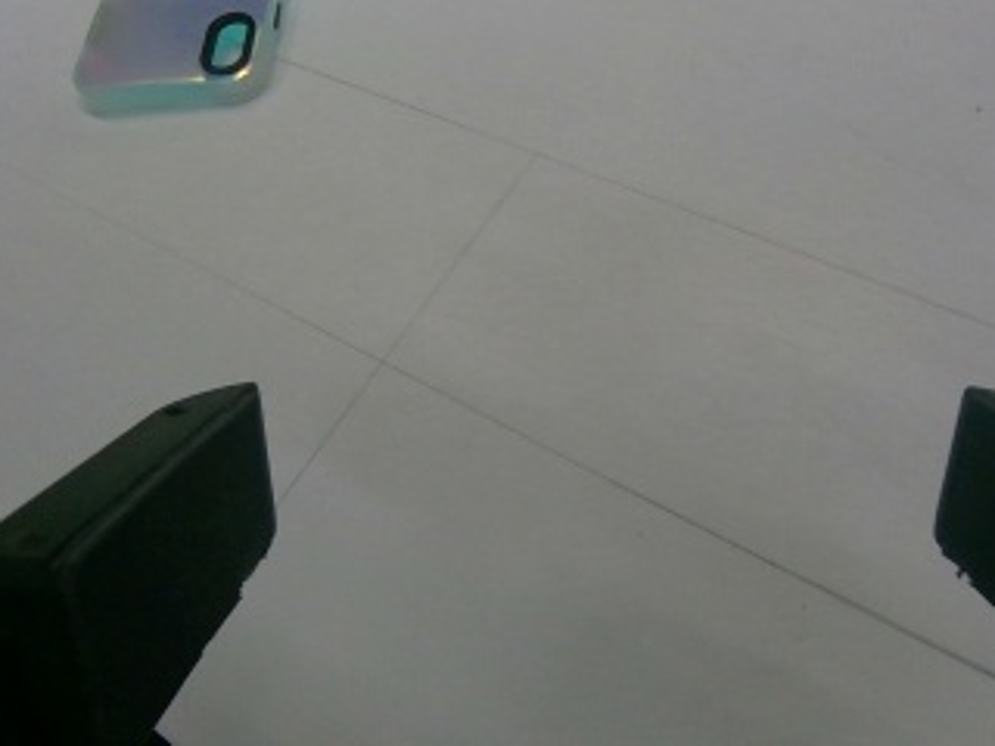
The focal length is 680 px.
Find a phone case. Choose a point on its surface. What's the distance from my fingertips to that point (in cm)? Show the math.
Where the fingertips would meet: pixel (593, 411), depth ≈ 11.2 cm
Phone case: pixel (185, 57), depth ≈ 26.0 cm
Forward = object depth - fingertip depth = 26.0 - 11.2 = 14.8 cm
Right of the fingertips ≈ -14.6 cm
Down from the fingertips ≈ -12.9 cm
Straight-line distance = √(forward² + right² + down²) = √(14.8² + (-14.6)² + (-12.9)²) = 24.5 cm
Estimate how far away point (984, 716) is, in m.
0.152
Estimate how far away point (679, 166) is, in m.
0.230
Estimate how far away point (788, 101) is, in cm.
24.0
